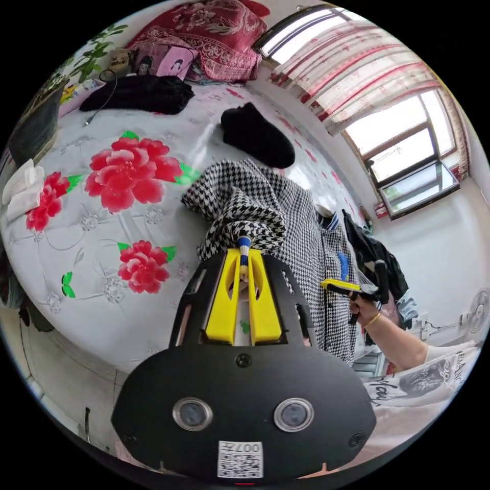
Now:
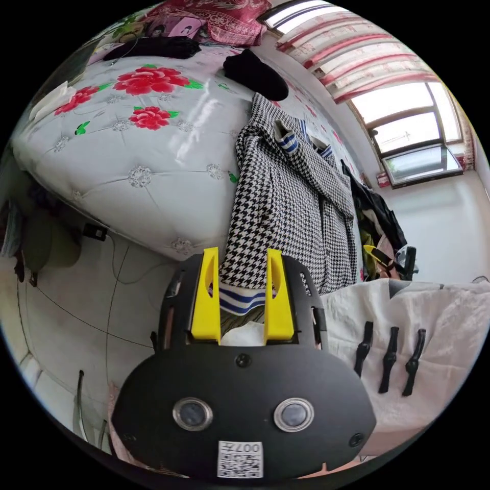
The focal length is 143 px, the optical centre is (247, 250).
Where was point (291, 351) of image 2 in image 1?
on the gripper
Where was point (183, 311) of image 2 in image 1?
on the gripper
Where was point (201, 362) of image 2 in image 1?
on the gripper
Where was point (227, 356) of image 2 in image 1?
on the gripper
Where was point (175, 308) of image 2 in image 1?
on the gripper
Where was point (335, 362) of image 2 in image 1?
on the gripper
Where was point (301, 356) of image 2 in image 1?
on the gripper
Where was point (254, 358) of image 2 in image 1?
on the gripper
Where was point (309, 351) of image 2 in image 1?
on the gripper
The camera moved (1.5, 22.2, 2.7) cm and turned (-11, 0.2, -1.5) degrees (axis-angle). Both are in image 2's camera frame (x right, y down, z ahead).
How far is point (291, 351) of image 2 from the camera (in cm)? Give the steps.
In image 1: it moves with the camera, so can't triangulate
Estimated depth ≈ 4.9 cm
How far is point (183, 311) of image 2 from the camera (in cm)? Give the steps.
In image 1: it moves with the camera, so can't triangulate
Estimated depth ≈ 6.9 cm
